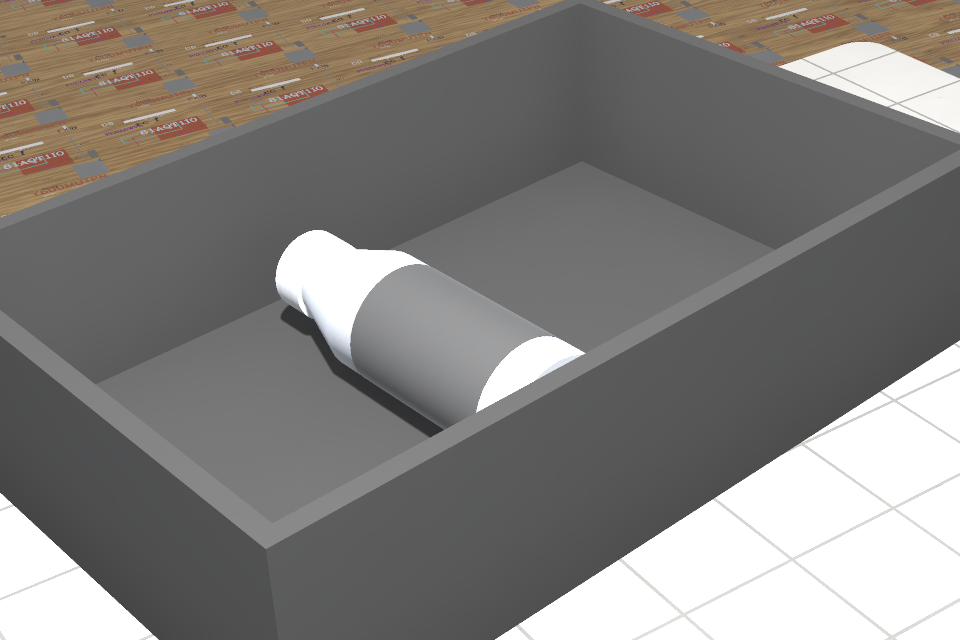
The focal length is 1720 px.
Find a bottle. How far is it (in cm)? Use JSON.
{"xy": [415, 327], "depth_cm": 55.9}
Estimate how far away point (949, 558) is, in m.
0.517
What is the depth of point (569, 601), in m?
0.508
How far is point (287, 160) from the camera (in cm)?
62.9
